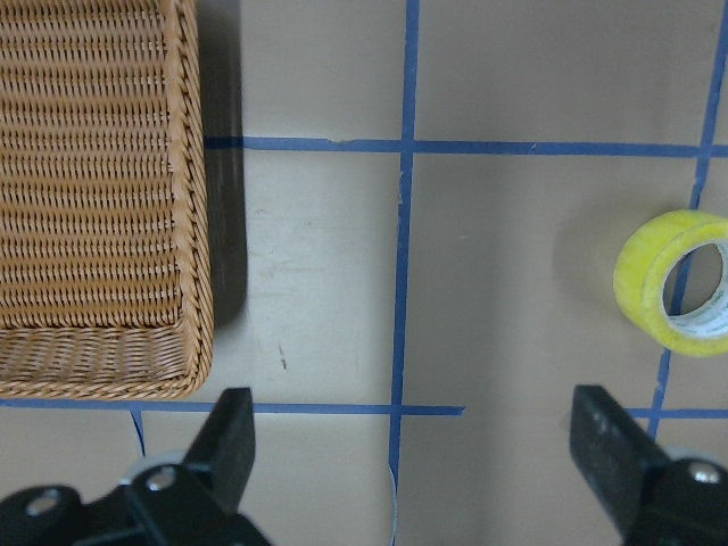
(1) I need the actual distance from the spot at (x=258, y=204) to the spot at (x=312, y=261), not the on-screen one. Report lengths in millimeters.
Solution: Approx. 64 mm
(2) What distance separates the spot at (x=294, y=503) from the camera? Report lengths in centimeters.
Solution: Approx. 51.6 cm
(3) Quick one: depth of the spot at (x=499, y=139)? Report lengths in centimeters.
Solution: Approx. 42.1 cm
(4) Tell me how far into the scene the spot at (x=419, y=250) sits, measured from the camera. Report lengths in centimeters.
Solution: Approx. 44.6 cm
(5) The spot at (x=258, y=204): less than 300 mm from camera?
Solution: No
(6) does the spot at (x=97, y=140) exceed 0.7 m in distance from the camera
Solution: No
